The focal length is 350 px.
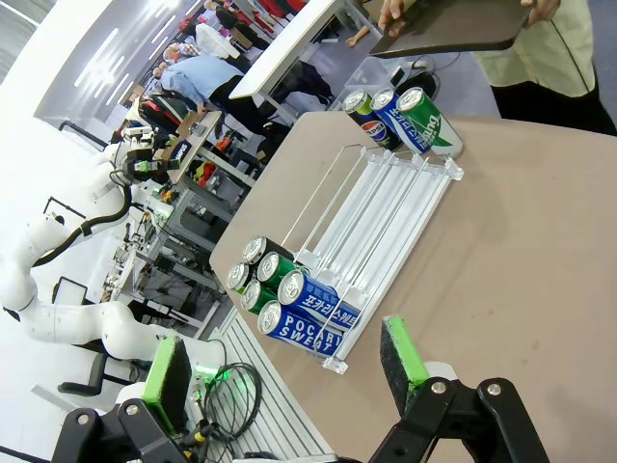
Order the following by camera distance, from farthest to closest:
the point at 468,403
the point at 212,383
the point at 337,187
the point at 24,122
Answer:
the point at 24,122, the point at 212,383, the point at 337,187, the point at 468,403

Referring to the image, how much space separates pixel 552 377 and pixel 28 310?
3.559 ft

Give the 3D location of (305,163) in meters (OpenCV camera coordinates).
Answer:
(-0.009, -0.211, 0.943)

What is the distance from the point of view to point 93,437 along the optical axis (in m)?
0.076

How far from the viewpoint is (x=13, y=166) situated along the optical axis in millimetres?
2759

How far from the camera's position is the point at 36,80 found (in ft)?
9.457

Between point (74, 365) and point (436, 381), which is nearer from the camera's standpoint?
point (436, 381)

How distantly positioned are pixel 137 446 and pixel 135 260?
2.929m

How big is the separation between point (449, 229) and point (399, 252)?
0.292ft

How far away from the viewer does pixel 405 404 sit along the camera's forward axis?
10.1 centimetres

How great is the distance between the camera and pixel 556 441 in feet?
0.846

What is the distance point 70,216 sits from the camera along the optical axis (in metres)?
2.410

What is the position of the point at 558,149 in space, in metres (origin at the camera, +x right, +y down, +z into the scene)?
(0.367, -0.134, 0.407)

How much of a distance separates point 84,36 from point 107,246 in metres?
2.724

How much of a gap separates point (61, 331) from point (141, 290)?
2621 millimetres

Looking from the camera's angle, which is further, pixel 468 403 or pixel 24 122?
pixel 24 122

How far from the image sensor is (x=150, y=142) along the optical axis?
0.847 metres

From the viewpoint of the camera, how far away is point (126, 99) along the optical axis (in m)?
4.514

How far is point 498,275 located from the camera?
0.410 meters

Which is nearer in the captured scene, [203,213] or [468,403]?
[468,403]

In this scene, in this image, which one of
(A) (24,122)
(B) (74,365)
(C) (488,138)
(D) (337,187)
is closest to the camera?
(C) (488,138)

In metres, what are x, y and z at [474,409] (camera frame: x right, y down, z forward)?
(0.051, 0.051, 0.089)

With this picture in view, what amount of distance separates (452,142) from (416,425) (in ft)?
1.768
